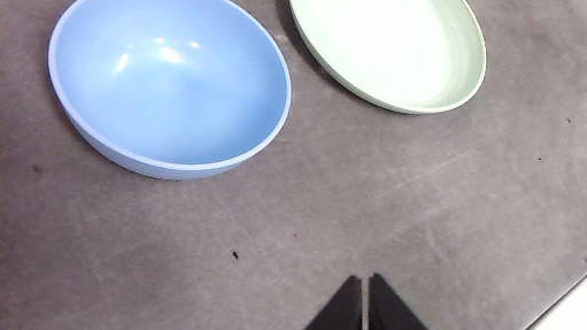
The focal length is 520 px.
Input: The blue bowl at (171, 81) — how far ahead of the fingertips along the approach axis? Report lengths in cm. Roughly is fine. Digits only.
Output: 25
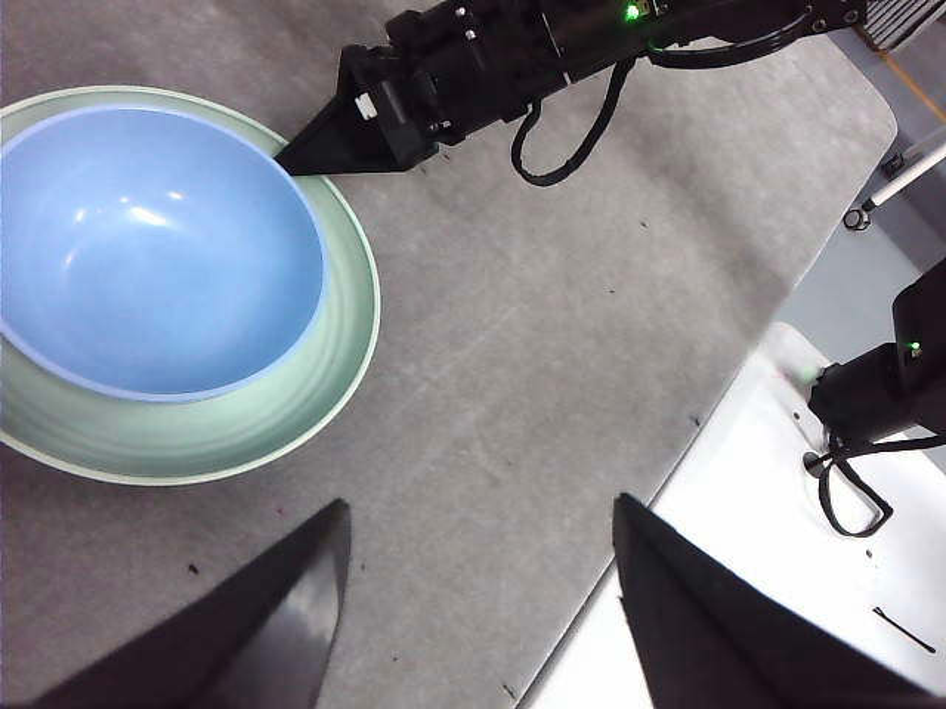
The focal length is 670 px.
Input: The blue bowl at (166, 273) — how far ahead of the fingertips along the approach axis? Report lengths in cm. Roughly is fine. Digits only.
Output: 21
